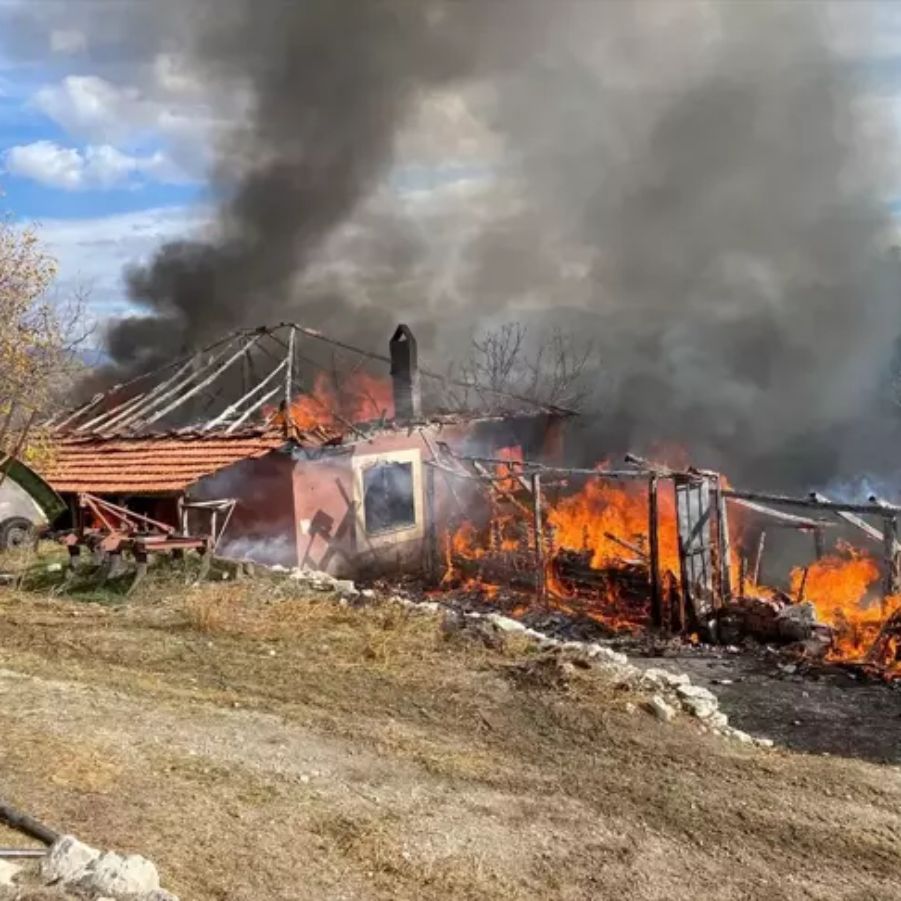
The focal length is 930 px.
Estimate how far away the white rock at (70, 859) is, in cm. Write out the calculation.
Edges: (83, 842), (46, 883)
True size ≈ 24.5 cm
Size in the image = √((83 − 46)² + (883 − 842)²) = 55 px
Distance = focal length × true size ÷ size in the image = 930 × 24.5 ÷ 55 = 414.3 cm
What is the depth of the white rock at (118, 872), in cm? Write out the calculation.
Edges: (84, 877), (161, 888)
True size ≈ 33.2 cm
Size in the image = √((161 − 84)² + (888 − 877)²) = 78 px
Distance = focal length × true size ÷ size in the image = 930 × 33.2 ÷ 78 = 395.8 cm
